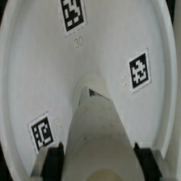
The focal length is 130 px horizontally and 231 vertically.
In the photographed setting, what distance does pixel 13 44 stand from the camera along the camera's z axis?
0.139 m

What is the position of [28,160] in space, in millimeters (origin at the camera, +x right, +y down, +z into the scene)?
(-81, 51, 164)

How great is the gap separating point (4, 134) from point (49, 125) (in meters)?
0.048

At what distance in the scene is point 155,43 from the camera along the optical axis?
0.158 m

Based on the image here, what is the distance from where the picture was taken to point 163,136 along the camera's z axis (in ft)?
0.556

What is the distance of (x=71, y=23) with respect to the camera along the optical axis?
0.144 m

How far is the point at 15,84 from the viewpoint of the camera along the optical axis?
147 mm

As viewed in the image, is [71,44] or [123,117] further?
[123,117]

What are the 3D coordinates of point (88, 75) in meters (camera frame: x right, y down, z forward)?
(-0.004, -0.009, 0.154)

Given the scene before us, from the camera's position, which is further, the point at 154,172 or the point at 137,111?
the point at 137,111

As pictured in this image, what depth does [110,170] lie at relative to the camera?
6.1 cm

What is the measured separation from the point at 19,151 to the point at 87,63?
10.6cm

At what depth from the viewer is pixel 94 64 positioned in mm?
154

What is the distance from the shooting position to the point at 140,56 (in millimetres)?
159

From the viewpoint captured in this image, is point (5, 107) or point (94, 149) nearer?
point (94, 149)

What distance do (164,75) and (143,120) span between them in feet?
0.138

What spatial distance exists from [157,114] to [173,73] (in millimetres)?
36
